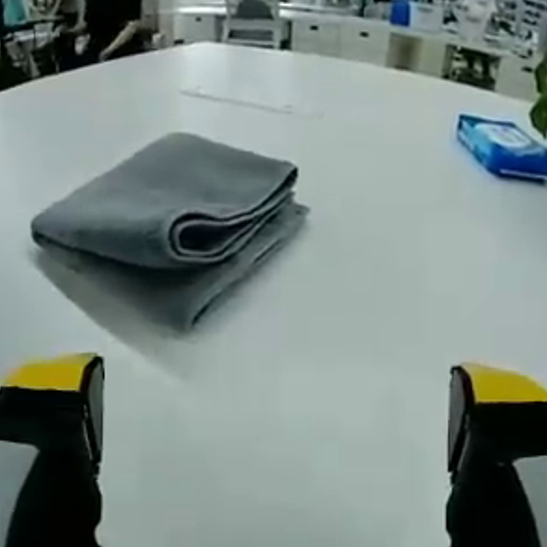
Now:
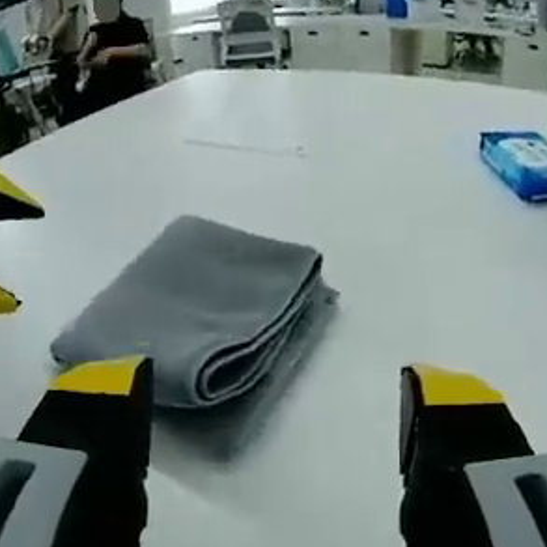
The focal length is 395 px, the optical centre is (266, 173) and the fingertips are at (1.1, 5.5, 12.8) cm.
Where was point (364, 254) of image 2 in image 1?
[340, 193]
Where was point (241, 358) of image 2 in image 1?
[213, 229]
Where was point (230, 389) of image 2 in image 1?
[199, 254]
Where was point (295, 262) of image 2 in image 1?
[272, 170]
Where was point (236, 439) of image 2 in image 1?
[194, 310]
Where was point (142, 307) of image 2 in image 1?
[124, 191]
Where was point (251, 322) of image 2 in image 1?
[225, 208]
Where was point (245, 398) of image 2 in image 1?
[211, 269]
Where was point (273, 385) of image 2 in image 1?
[238, 268]
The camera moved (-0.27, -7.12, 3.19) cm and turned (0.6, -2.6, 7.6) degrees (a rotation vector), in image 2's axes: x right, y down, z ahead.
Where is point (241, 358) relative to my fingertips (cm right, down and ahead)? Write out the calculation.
Match in image 1: (213, 229)
Lens distortion: too large to triangulate
Estimated depth ≈ 23.1 cm
Right of the camera ≈ -1.6 cm
Down from the camera ≈ 11.7 cm
Offset = (right, down, depth) - fingertips = (-1.6, 11.7, 23.1) - (1.1, 5.5, 12.8) = (-2.7, 6.2, 10.3) cm
Between the fingers? no
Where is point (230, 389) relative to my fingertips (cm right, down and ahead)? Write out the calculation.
Match in image 1: (199, 254)
Lens distortion: too large to triangulate
Estimated depth ≈ 20.9 cm
Right of the camera ≈ -2.2 cm
Down from the camera ≈ 12.8 cm
Offset = (right, down, depth) - fingertips = (-2.2, 12.8, 20.9) - (1.1, 5.5, 12.8) = (-3.3, 7.3, 8.1) cm
Between the fingers? no
